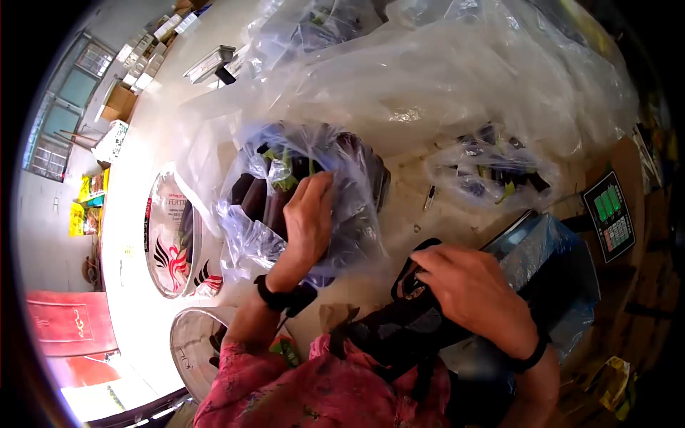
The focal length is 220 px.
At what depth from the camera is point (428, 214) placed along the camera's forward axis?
71.2cm

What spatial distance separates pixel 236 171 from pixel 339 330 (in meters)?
0.45

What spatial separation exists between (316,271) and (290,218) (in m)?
0.17

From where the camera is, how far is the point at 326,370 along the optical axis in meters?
0.29

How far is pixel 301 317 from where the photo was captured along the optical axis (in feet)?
2.46

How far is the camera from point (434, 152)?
717 millimetres

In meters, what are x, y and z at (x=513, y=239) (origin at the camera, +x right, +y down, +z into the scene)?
(0.502, 0.056, 0.545)

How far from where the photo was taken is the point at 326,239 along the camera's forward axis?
0.32m

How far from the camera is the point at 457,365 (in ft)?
1.90

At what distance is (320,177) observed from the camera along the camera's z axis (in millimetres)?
298

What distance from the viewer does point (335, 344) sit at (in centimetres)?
37.4

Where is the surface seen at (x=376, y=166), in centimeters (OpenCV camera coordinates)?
(6.0, -13.1, 51.8)

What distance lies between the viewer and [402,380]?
1.031ft

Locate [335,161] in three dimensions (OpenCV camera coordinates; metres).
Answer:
(-0.029, -0.105, 0.382)

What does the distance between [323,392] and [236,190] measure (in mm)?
465

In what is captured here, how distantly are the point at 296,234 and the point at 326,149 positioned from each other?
0.18 meters

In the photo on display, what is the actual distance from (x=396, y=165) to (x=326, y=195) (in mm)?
497
